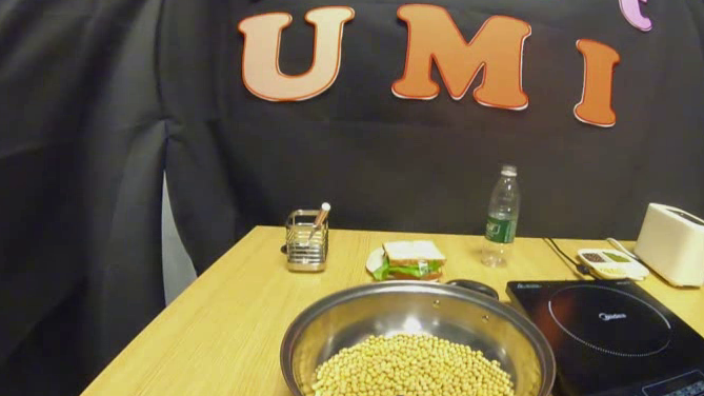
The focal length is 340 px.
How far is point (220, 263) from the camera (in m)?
0.592
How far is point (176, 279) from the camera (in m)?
0.880
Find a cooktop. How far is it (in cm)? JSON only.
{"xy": [644, 369], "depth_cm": 26.7}
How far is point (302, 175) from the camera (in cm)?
88.6
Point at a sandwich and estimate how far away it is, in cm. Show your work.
Position in the image: (409, 260)
Edge pixels: (380, 260), (444, 260)
Size in pixels = 444 − 380 = 64 px
True size ≈ 11.4 cm
Depth = focal length × true size ÷ size in pixels = 340 × 11.4 ÷ 64 = 60.6 cm
